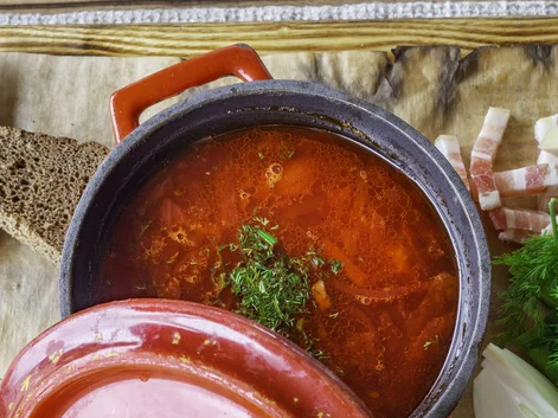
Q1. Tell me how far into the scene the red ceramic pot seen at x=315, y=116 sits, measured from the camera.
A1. ~19.0 inches

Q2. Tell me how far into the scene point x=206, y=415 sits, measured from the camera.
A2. ~16.0 inches

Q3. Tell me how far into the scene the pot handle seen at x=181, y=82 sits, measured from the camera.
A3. ~19.3 inches

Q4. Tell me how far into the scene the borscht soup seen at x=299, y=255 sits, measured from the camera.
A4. ~18.7 inches

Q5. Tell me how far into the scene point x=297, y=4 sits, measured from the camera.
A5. ~23.6 inches

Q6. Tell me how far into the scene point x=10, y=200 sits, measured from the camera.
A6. ~21.4 inches

